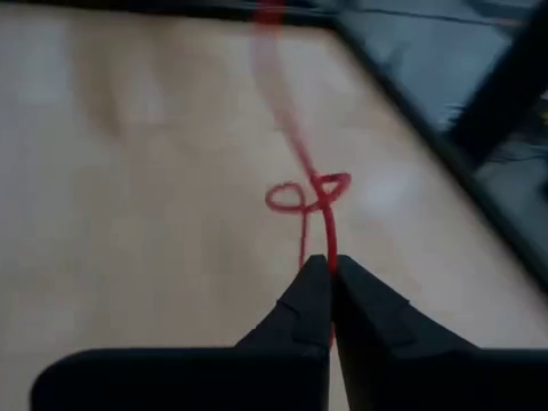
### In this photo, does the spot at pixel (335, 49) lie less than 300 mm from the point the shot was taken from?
nope

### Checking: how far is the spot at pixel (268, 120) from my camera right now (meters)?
0.424 m

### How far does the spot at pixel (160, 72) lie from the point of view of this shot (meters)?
0.436 m

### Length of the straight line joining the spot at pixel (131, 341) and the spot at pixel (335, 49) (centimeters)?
51.0 cm

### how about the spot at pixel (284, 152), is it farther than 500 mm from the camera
nope

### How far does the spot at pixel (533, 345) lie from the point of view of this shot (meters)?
0.305 m

